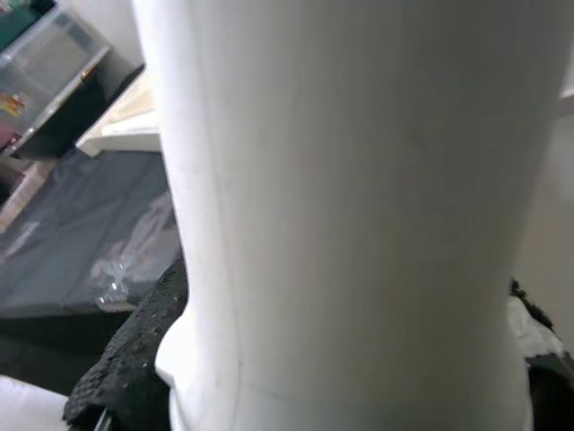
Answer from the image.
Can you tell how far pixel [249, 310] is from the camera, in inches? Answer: 2.2 in
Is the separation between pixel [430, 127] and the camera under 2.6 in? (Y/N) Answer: Y
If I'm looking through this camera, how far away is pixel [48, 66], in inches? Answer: 33.8 in
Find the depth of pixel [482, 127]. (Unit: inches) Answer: 1.9 in
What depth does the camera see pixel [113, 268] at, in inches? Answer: 16.7 in
